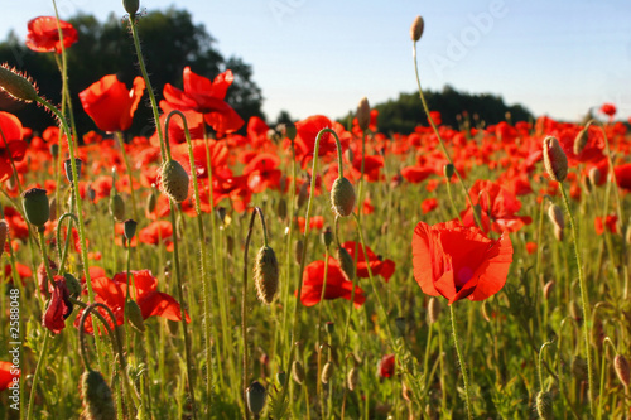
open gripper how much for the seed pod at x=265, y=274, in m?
0.009 metres
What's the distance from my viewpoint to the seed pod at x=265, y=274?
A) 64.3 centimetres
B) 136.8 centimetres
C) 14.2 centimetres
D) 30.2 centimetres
D)
